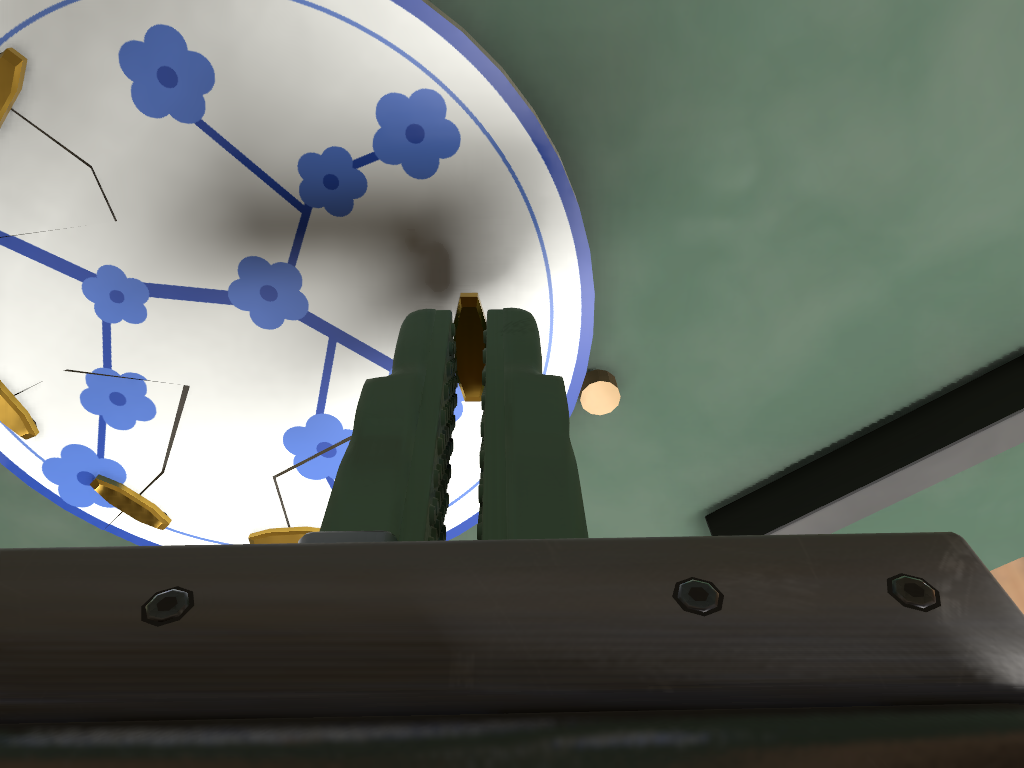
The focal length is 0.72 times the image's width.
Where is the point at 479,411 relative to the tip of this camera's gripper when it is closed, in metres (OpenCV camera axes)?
(-0.001, 0.016, 0.056)

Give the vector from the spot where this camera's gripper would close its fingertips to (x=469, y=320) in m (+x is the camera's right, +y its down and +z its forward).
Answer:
(0.000, -0.006, -0.006)

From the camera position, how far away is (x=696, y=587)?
0.071 m

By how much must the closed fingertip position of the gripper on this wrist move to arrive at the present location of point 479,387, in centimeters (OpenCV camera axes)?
(0.2, 0.9, 0.2)

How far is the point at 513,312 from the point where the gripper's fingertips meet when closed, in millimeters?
15

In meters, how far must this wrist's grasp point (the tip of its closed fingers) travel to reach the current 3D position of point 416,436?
0.049

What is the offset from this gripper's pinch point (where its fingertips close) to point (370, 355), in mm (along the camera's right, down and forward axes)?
(-31, 0, 46)

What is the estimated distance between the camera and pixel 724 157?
0.630ft

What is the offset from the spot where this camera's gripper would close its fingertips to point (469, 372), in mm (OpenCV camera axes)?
(0, 5, 0)

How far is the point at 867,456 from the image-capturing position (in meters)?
0.231

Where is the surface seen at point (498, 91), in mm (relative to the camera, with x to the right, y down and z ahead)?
(-3, -69, 174)

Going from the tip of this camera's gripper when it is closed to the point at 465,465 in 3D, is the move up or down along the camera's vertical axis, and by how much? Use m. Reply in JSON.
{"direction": "down", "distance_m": 0.033}

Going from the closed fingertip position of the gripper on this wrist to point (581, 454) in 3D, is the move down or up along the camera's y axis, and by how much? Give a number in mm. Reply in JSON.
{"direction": "down", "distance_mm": 31}

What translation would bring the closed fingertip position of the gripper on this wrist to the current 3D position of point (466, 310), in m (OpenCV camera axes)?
(-0.001, -0.008, -0.008)

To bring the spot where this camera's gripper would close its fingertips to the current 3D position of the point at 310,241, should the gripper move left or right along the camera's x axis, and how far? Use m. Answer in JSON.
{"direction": "left", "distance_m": 0.043}

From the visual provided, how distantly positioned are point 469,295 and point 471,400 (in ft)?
0.084

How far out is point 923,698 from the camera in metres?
0.063

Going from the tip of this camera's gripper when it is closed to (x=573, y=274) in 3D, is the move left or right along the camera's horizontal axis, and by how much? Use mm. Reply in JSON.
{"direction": "right", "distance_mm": 25}
